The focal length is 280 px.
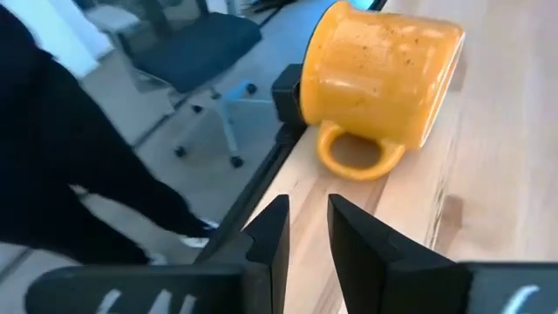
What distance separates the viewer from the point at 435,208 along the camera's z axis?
0.209 metres

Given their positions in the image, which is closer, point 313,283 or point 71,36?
point 313,283

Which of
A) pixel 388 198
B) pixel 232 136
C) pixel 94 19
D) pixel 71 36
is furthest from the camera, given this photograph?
pixel 71 36

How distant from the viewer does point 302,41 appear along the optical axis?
85.86 inches

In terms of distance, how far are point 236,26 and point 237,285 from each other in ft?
4.801

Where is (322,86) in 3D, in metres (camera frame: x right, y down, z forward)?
(0.029, -0.055, 0.219)

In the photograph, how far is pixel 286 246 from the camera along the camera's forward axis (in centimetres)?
8.8

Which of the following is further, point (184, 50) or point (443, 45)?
point (184, 50)

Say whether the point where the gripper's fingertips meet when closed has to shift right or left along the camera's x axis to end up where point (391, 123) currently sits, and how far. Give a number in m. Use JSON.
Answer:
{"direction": "right", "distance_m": 0.068}

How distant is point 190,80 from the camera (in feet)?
3.803

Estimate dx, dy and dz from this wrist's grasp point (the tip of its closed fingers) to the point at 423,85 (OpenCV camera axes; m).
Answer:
(0.081, -0.067, 0.077)

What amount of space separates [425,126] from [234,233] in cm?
17.0

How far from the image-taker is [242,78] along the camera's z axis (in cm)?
200.3

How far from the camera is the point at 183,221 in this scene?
1.063m

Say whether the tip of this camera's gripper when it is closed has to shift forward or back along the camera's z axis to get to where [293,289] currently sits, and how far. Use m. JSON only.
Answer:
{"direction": "forward", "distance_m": 0.085}

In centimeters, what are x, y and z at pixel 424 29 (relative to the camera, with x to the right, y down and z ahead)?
(9.7, -8.9, 19.4)

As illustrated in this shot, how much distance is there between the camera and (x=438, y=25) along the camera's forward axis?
19.5 centimetres

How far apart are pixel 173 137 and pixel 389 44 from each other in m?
1.714

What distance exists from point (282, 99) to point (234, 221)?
0.122 meters

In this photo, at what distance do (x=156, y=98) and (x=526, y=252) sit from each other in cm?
228.3

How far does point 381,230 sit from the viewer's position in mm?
74

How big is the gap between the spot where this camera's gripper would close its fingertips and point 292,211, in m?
0.131

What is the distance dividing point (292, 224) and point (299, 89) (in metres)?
0.127

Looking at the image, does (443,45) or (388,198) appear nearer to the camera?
(443,45)

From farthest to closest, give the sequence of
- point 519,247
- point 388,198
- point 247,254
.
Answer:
1. point 388,198
2. point 519,247
3. point 247,254

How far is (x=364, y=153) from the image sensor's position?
25.7 cm

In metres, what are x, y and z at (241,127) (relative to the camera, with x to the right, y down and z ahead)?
(-0.247, -0.173, 1.633)
